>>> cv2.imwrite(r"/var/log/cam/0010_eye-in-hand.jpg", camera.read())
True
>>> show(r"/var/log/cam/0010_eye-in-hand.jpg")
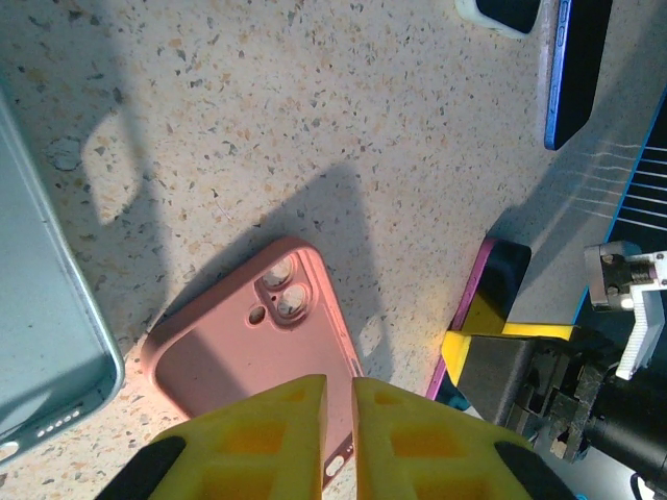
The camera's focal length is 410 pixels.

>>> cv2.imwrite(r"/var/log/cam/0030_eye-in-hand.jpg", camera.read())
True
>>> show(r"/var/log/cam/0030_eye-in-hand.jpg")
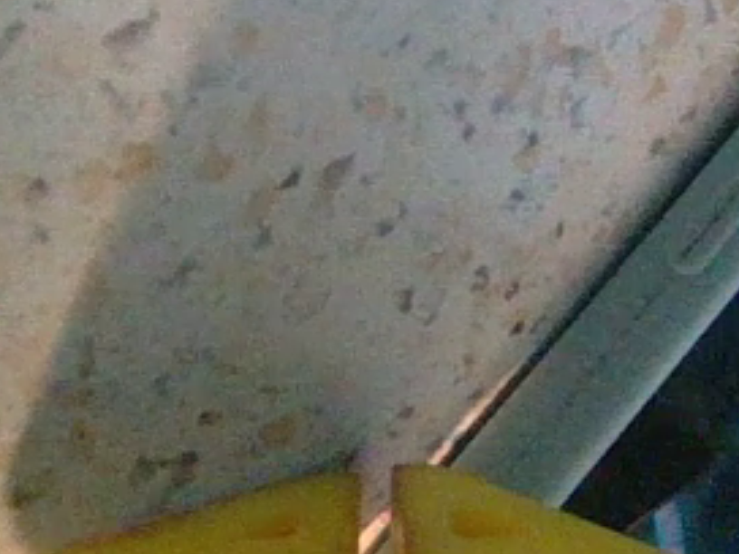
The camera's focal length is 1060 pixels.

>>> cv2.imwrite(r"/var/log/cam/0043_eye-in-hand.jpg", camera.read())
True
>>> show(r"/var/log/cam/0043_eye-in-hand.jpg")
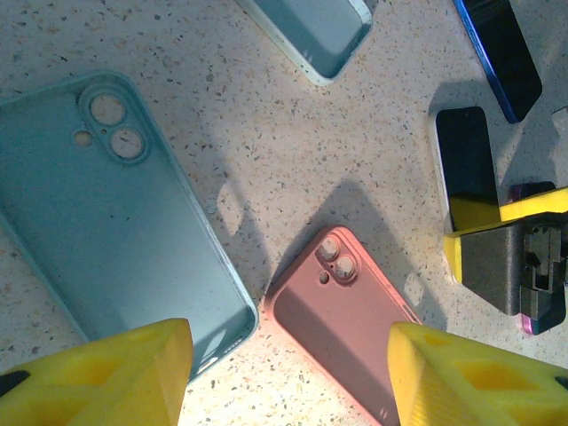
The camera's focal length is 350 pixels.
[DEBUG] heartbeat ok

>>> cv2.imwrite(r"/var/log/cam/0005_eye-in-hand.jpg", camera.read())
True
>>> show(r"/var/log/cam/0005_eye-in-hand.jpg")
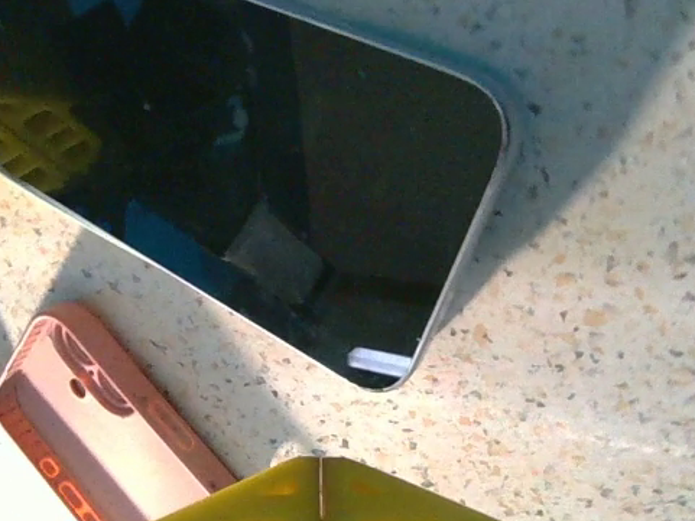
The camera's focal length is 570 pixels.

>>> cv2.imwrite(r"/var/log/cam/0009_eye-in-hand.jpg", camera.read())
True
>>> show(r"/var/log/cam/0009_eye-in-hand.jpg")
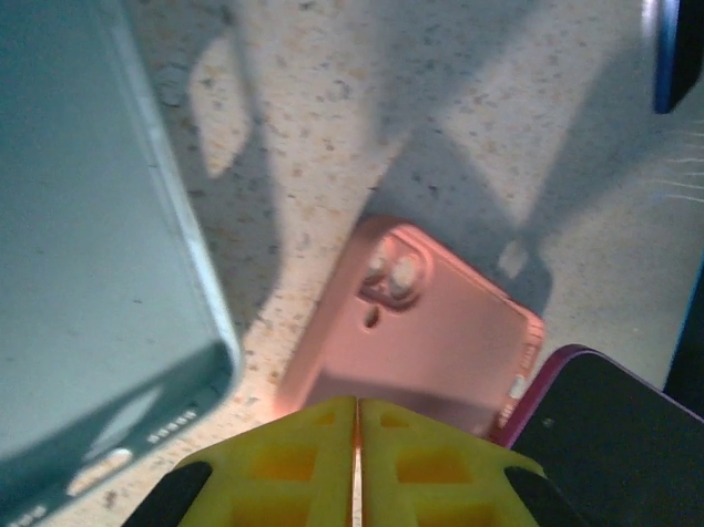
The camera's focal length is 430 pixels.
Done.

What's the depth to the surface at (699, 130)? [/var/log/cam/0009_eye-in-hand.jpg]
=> 14.8 inches
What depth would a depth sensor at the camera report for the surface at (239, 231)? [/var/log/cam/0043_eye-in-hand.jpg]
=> 7.7 inches
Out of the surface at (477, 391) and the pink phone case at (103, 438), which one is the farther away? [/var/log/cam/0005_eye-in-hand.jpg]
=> the pink phone case at (103, 438)
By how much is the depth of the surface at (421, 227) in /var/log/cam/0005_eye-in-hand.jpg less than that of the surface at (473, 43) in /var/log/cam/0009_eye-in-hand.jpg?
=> 1.1 inches
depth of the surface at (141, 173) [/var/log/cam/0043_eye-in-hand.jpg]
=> 6.6 inches
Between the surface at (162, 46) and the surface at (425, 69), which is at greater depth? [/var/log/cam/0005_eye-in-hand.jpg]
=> the surface at (162, 46)
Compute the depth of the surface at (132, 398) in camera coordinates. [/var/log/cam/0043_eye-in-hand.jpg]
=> 2.4 inches
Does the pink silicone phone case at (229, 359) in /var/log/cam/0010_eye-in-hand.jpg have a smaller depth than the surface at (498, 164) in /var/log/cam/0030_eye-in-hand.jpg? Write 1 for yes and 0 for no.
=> 0
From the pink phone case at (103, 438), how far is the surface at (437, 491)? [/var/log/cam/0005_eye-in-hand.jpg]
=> 4.7 inches
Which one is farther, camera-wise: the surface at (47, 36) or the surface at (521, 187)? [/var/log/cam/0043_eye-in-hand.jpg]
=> the surface at (521, 187)
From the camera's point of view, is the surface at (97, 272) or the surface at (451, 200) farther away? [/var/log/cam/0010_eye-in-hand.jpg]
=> the surface at (451, 200)
